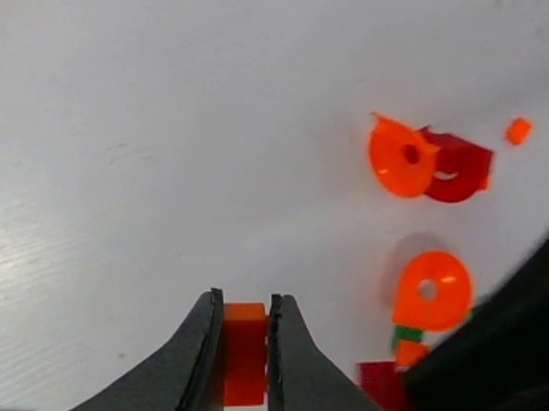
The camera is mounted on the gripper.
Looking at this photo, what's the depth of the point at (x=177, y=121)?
Depth: 36.6 cm.
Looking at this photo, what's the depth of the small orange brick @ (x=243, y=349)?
Depth: 10.5 cm.
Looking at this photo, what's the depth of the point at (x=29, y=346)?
Depth: 33.6 cm.
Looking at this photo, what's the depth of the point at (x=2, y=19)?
Depth: 35.1 cm.
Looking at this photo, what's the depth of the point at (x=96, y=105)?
Depth: 35.7 cm.
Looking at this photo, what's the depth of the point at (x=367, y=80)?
Depth: 39.5 cm.
